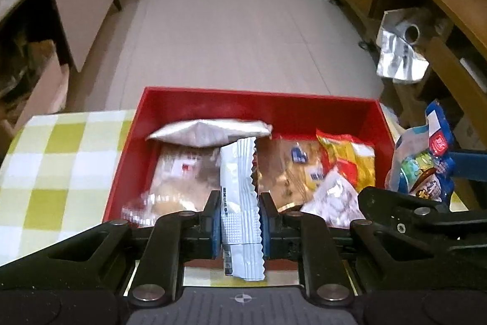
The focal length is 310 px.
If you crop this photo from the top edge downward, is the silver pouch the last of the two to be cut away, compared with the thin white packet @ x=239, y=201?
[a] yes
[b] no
[b]
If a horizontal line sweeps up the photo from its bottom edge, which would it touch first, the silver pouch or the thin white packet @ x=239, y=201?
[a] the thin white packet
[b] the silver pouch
[a]
